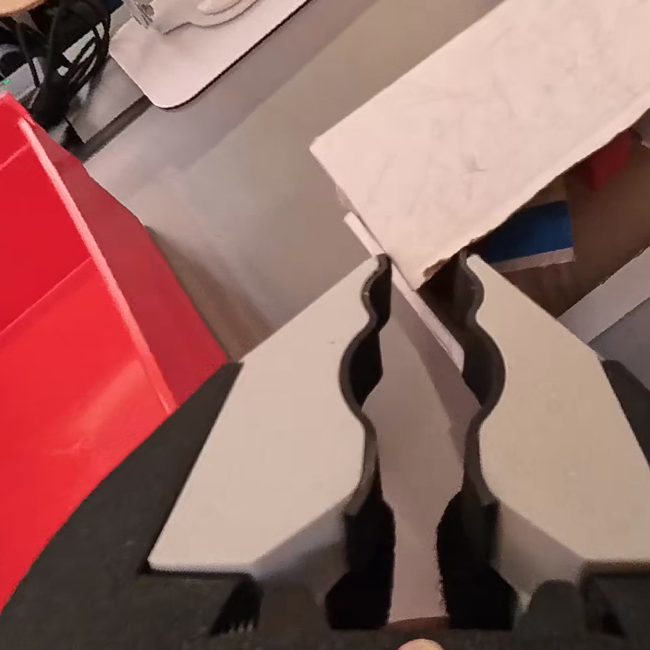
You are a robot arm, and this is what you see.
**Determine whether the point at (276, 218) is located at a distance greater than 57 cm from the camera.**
No.

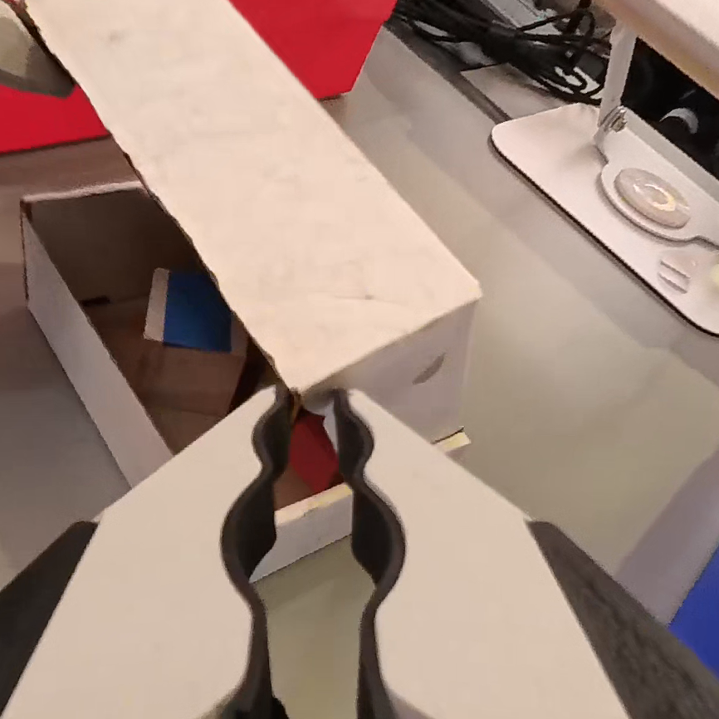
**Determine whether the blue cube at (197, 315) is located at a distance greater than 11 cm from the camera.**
Yes.

